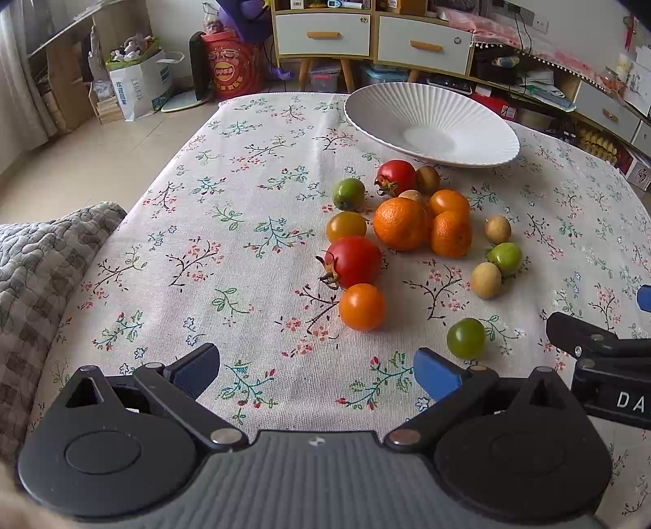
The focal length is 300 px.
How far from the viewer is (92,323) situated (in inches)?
8.12

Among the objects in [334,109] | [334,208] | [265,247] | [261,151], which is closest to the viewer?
[265,247]

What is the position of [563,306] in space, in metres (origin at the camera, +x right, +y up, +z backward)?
(0.218, -0.024, -0.201)

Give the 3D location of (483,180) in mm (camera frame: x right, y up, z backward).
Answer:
(183, 107, -284)

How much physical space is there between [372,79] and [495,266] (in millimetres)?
1193

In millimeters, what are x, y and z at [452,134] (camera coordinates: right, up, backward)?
(174, 185, -329)

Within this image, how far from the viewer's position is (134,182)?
0.901 metres

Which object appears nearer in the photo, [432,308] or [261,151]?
[432,308]

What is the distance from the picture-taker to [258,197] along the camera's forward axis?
0.923 ft

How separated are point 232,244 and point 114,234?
14.5cm

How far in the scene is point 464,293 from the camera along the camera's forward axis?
0.702 feet

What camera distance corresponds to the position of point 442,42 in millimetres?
809

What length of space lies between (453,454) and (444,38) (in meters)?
1.275

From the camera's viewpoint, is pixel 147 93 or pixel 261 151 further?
pixel 147 93

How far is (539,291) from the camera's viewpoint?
0.690ft

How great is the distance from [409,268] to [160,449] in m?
0.212

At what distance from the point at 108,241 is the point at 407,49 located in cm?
117.5

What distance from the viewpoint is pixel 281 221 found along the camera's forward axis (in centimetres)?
25.8

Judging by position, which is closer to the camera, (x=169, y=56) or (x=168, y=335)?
(x=168, y=335)

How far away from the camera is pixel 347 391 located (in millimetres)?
177

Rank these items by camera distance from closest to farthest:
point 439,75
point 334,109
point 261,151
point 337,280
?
1. point 337,280
2. point 261,151
3. point 334,109
4. point 439,75

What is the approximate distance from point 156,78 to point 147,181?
70.3 cm

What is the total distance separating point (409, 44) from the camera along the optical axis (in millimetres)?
850
